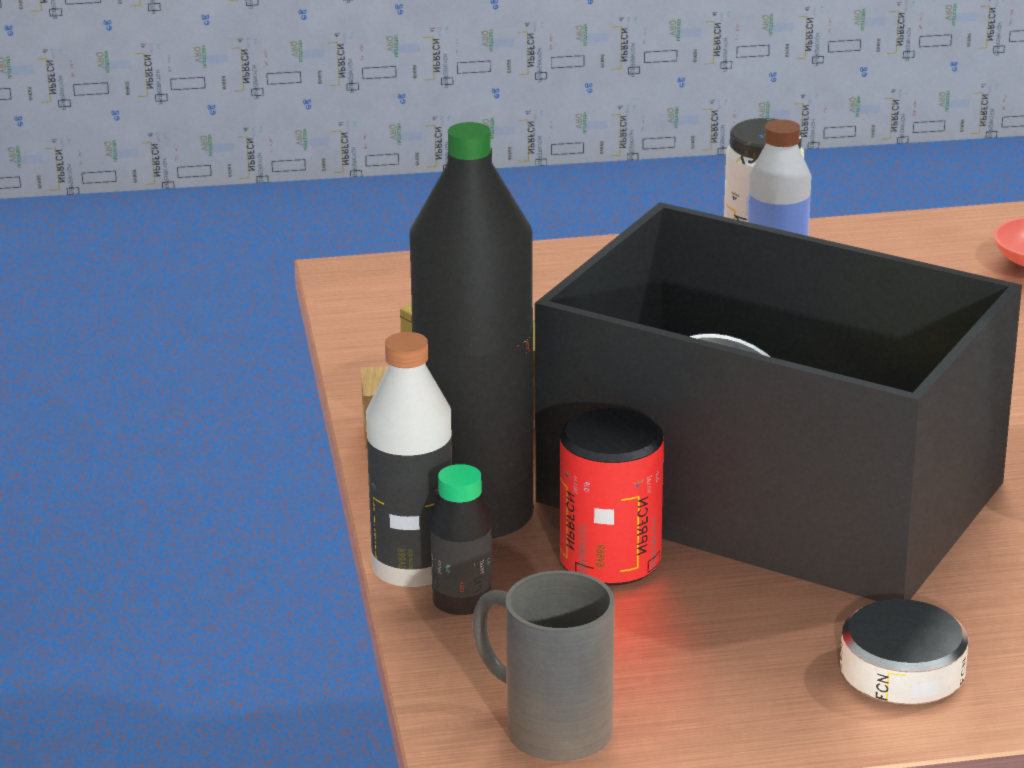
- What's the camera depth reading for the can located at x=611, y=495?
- The camera depth at the can located at x=611, y=495 is 1.9 meters.
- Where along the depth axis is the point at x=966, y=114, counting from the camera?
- The point at x=966, y=114 is at a depth of 4.5 meters.
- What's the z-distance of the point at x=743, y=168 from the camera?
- From the lens, the point at x=743, y=168 is about 2.3 meters away.
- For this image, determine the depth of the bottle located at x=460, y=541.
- The distance from the camera to the bottle located at x=460, y=541 comes out to 1.8 meters.
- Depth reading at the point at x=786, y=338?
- The range from the camera to the point at x=786, y=338 is 2.1 meters.
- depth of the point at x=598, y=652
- The point at x=598, y=652 has a depth from the camera of 1.7 meters.
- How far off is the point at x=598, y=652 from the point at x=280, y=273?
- Measured in 3D, the distance from the point at x=280, y=273 to the point at x=598, y=652 is 2.5 meters.
